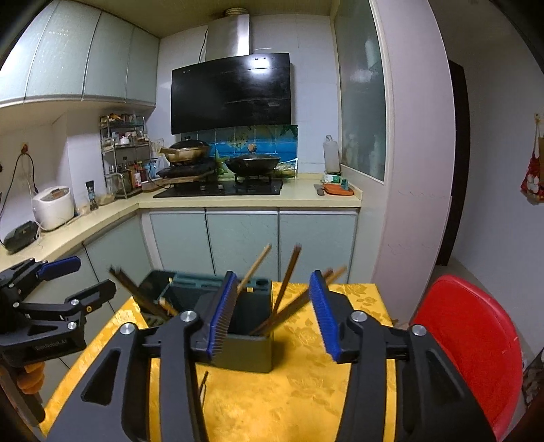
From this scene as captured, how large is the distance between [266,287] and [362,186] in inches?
30.84

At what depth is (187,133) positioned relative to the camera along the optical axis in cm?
138.2

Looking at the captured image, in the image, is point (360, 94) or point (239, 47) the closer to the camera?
point (360, 94)

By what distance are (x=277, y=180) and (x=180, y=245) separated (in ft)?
2.382

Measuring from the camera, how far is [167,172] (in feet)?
3.569

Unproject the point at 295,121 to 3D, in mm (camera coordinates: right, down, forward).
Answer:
(168, -716, 1306)

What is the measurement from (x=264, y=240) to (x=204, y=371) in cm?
76.8

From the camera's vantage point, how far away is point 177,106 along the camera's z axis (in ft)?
3.901

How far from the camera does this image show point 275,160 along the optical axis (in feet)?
3.661

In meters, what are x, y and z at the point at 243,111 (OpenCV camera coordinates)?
(-0.178, -0.735, 1.195)

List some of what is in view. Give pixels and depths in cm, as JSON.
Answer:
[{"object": "utensil holder", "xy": [252, 340], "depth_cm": 25.5}, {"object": "desk", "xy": [289, 401], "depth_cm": 24.3}, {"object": "loose chopstick", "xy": [205, 378], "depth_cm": 27.8}]

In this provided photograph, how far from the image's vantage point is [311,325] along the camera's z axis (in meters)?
0.404

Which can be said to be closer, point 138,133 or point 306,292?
point 306,292

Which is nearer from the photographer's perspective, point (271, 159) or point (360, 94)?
point (360, 94)

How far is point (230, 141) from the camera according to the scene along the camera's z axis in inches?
54.96

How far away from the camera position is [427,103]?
0.486 metres

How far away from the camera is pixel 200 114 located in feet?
3.972

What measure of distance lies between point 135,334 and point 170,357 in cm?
2.1
